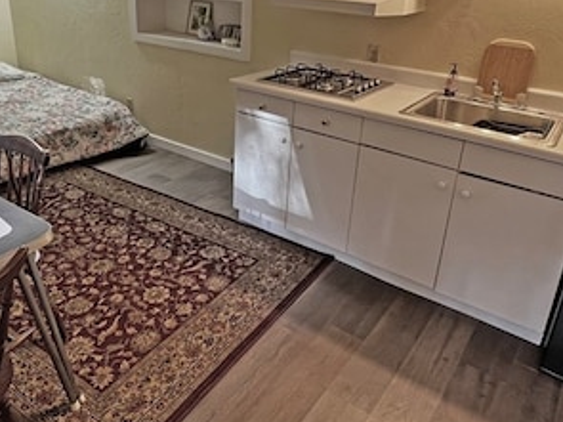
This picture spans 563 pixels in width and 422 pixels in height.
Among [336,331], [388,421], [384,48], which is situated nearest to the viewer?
[388,421]

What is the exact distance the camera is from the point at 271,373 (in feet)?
6.77

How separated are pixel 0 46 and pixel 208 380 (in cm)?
432

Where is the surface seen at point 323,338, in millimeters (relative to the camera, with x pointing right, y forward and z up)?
(177, 2250, -540)

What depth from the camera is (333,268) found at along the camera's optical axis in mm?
2697

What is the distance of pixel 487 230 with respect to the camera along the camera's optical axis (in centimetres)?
214

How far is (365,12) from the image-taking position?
2.23 metres

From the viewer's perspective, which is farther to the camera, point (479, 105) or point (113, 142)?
point (113, 142)

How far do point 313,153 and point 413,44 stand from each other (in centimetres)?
82

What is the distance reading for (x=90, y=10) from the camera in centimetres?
392

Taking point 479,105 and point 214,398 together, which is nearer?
point 214,398

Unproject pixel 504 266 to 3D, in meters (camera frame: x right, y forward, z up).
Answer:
(0.93, 2.16, -0.21)

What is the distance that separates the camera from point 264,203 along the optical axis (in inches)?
112

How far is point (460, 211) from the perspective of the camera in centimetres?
218

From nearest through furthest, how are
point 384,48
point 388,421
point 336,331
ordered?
point 388,421 < point 336,331 < point 384,48

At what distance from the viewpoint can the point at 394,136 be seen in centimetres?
223

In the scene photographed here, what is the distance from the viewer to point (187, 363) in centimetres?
205

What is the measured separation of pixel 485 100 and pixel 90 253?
86.2 inches

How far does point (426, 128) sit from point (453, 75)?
0.55m

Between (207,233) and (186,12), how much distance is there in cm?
188

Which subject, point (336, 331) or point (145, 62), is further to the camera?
point (145, 62)

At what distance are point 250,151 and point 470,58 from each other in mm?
1250

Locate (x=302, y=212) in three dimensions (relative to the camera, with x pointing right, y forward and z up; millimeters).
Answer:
(107, 2702, 9)
